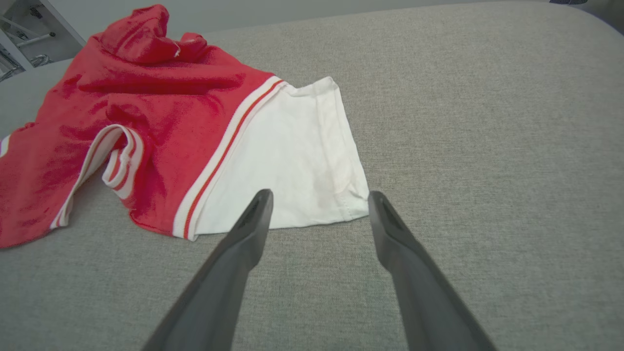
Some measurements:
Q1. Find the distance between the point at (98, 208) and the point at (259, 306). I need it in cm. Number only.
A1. 16.4

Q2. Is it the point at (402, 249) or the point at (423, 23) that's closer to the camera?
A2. point at (402, 249)

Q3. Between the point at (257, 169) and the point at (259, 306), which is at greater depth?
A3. point at (257, 169)

